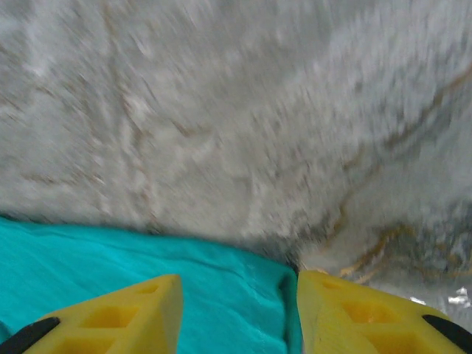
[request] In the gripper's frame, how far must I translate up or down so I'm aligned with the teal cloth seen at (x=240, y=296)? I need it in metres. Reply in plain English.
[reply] The up/down offset of the teal cloth seen at (x=240, y=296) from the tool axis, in the gripper's frame, is 0.028 metres down.
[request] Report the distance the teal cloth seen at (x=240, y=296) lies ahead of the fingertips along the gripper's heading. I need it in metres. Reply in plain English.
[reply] In the pointing direction, the distance still to close between the jaws and the teal cloth seen at (x=240, y=296) is 0.021 metres.
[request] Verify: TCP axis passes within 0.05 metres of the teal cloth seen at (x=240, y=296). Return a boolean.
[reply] True
